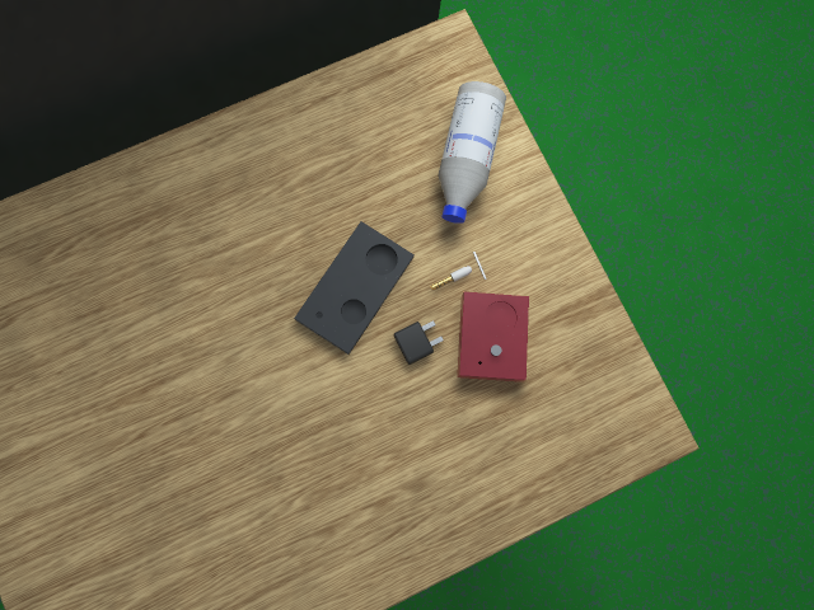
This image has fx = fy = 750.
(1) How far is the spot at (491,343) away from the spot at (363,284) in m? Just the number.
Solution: 0.179
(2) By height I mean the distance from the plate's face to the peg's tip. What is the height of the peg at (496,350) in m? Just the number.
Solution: 0.006
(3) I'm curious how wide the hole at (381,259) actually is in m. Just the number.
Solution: 0.041
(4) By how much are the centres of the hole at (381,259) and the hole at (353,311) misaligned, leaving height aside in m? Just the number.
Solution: 0.077
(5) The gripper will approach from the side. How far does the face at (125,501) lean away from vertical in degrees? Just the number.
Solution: 90
